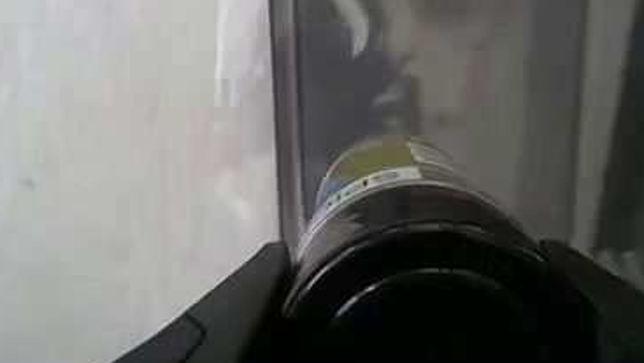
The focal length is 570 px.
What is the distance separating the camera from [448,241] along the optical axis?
7.6cm

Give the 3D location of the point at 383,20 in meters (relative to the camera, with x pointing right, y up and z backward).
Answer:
(0.025, 0.064, -0.225)

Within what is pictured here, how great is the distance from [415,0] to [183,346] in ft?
0.620

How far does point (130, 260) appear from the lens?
244 millimetres

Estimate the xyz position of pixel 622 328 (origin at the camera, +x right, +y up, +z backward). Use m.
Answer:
(0.038, -0.019, -0.069)

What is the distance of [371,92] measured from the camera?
0.760 ft

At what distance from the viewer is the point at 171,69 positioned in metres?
0.226

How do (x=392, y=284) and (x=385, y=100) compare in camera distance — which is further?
(x=385, y=100)

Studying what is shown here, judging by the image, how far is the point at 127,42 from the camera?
223mm

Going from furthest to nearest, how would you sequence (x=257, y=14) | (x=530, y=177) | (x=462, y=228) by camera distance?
1. (x=530, y=177)
2. (x=257, y=14)
3. (x=462, y=228)

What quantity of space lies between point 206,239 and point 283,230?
33 millimetres

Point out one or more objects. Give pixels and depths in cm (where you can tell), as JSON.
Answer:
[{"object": "clear tray", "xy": [434, 48]}, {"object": "black-topped jar", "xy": [429, 320], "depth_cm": 7.6}]

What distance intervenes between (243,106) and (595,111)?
15.0cm

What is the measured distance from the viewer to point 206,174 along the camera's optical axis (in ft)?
0.777

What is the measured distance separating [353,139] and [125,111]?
0.300 ft

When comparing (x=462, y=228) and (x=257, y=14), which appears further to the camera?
(x=257, y=14)

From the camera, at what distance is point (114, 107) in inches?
9.00

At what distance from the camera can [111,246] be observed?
242 millimetres
